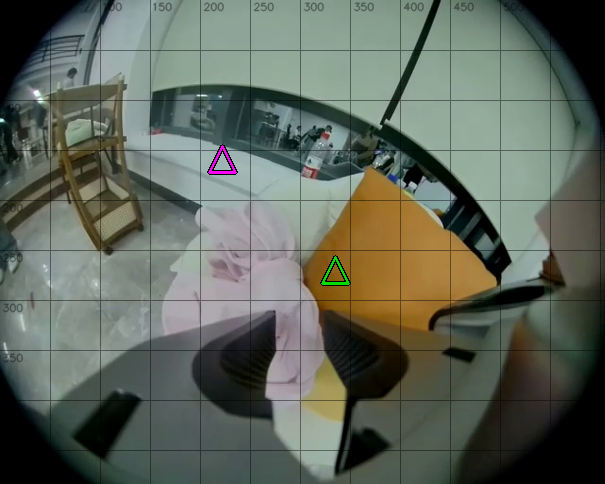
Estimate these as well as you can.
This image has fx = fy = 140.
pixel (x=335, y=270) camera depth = 267 mm.
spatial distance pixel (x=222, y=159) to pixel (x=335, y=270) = 718 mm.
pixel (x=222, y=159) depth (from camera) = 589 mm.
